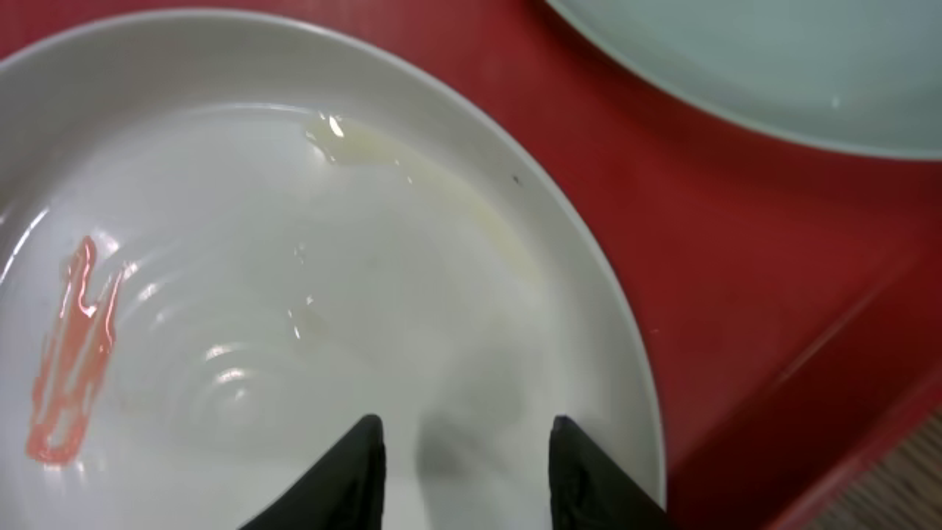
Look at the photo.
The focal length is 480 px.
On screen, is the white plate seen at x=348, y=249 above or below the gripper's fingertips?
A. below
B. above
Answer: B
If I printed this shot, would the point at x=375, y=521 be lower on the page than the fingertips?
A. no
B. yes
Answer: B
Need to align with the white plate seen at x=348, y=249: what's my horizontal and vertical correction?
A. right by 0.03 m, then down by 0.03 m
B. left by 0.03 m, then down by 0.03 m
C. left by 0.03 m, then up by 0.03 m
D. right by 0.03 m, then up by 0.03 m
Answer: C
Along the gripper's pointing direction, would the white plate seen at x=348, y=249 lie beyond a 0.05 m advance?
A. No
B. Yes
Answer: A
